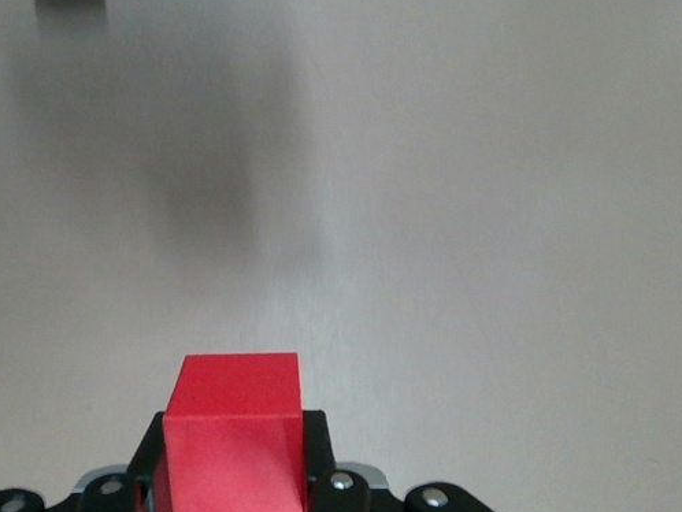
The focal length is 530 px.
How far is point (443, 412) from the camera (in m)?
0.293
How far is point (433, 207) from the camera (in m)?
0.279
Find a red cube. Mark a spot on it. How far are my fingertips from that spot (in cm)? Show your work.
Where the fingertips would meet: pixel (239, 438), depth ≈ 16.4 cm
Red cube: pixel (234, 437), depth ≈ 12.5 cm
Forward = object depth − fingertip depth = 12.5 − 16.4 = -3.9 cm
Right of the fingertips ≈ 0.1 cm
Down from the fingertips ≈ -1.5 cm
Straight-line distance = √(forward² + right² + down²) = √((-3.9)² + 0.1² + (-1.5)²) = 4.2 cm
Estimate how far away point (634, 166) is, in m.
0.279
